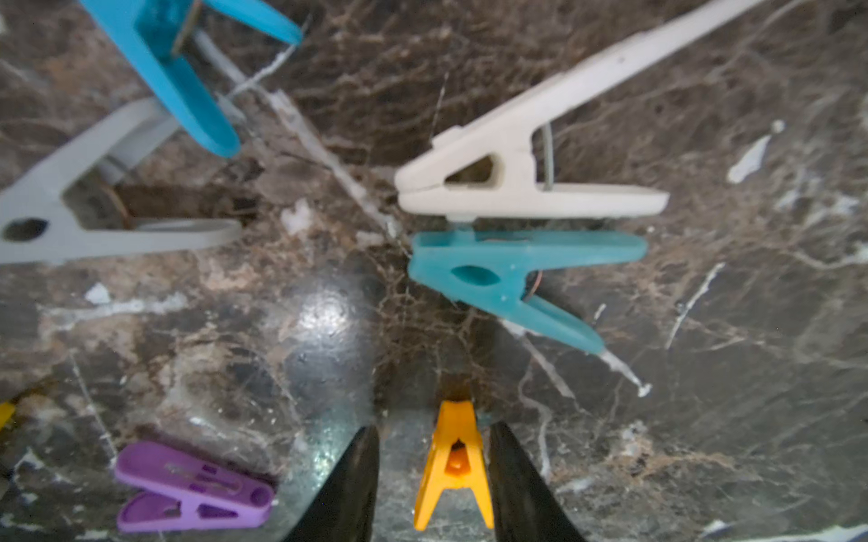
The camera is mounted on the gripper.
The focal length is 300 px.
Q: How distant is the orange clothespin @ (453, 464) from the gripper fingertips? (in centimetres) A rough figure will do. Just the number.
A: 1
